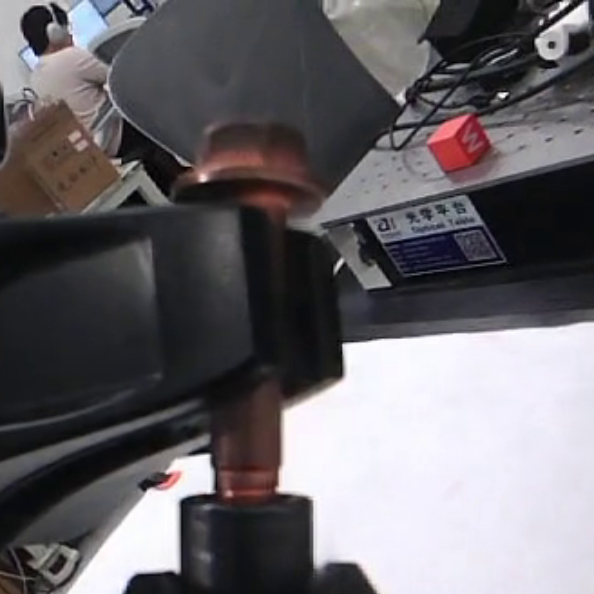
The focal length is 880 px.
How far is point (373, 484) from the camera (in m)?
0.54
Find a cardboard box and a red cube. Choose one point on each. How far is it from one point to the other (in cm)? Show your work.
Cardboard box: pixel (57, 171), depth ≈ 211.6 cm
Red cube: pixel (459, 143), depth ≈ 66.6 cm
Offset in the image plane ≈ 69.0 cm
Depth offset = 211.6 - 66.6 = 145.0 cm
Total distance = √(offset in the image plane² + depth offset²) = √(69.0² + 145.0²) = 160.6 cm
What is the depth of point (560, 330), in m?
0.55
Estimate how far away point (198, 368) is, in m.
0.11
